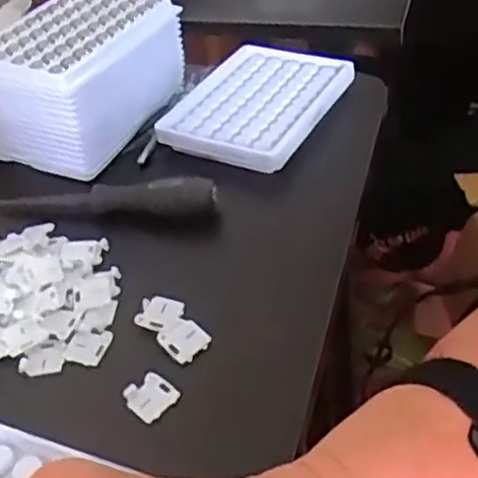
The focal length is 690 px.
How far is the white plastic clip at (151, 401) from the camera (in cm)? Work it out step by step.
Edge pixels: (133, 414), (168, 381)
True span ≈ 2.3 cm
Apparent span = √((168 − 133)² + (414 − 381)²) = 48 px
Distance from the camera = focal length × true span ÷ apparent span = 690 × 2.3 ÷ 48 = 33.1 cm
